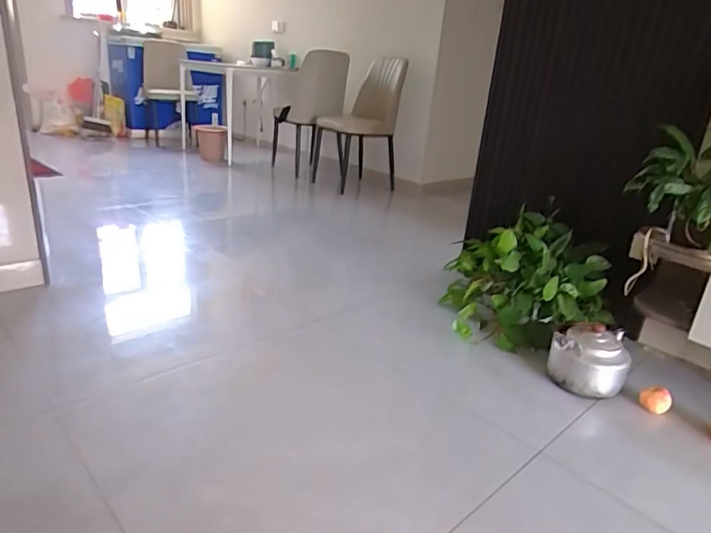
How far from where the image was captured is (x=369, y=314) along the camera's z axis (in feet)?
5.930

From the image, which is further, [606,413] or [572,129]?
[572,129]

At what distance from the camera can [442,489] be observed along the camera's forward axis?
1.032 metres

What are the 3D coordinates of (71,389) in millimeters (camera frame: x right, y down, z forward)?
(-789, 343, 1412)

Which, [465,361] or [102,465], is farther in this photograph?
[465,361]

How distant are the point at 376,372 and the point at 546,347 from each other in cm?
55.1

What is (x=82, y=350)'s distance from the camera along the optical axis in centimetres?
147.4

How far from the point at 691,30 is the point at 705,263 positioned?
0.812 metres

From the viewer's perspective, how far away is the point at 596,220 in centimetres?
167.6

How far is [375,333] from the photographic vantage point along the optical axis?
1624 millimetres

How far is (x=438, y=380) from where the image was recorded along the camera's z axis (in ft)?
4.680

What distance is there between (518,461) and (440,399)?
0.271 meters

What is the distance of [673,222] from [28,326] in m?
1.860

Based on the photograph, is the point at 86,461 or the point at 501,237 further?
the point at 501,237

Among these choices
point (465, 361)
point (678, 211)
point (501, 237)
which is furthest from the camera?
point (501, 237)

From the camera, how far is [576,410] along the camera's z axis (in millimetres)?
1316

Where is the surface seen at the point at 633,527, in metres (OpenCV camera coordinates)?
(0.555, 0.520, 1.012)

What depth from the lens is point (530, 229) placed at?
1722 millimetres

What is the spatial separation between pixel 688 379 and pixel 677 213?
1.741 ft

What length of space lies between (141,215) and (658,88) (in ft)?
7.728

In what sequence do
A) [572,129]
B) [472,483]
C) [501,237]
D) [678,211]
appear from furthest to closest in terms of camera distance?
[572,129] > [501,237] > [678,211] > [472,483]

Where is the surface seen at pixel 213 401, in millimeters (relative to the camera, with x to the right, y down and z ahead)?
(-353, 336, 1261)

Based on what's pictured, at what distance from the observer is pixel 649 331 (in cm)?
163.6
